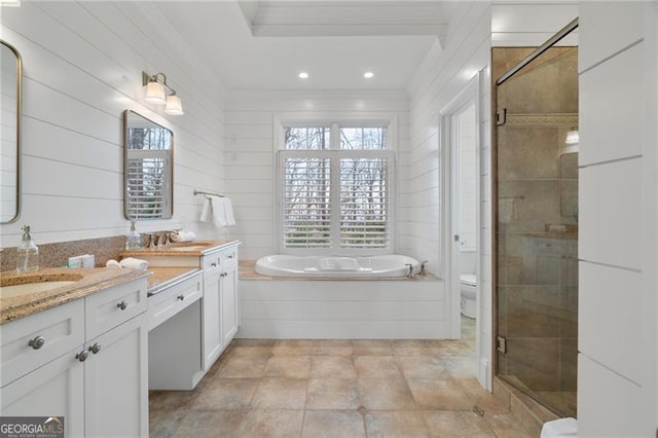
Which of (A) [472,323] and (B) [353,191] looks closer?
(A) [472,323]

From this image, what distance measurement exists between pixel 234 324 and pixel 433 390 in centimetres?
165

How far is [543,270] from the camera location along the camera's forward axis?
1961mm

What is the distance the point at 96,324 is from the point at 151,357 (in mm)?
1224

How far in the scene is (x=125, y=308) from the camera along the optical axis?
4.11 ft

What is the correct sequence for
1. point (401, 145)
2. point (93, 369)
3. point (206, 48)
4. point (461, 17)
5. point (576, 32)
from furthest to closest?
point (401, 145)
point (206, 48)
point (461, 17)
point (576, 32)
point (93, 369)

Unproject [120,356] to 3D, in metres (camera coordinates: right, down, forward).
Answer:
(-0.80, 0.53, 1.22)

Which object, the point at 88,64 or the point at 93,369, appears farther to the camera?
the point at 88,64

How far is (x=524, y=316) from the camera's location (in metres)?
2.00

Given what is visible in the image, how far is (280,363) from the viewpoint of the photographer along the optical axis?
250 cm

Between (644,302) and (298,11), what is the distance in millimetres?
3001

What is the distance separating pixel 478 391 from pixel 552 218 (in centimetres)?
122

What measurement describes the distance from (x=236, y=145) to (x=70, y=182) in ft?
8.27

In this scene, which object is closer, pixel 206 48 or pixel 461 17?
pixel 461 17

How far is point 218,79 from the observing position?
361 centimetres

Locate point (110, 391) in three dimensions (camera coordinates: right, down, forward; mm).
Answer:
(-799, 630, 1168)

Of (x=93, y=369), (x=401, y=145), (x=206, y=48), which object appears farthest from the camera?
(x=401, y=145)

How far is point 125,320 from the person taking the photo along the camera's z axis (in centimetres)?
125

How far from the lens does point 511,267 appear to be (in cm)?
203

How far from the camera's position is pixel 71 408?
980mm

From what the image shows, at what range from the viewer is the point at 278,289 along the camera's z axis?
2975 millimetres

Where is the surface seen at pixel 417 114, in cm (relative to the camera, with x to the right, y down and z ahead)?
(101, -119, 363)

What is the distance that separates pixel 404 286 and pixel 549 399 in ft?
4.46
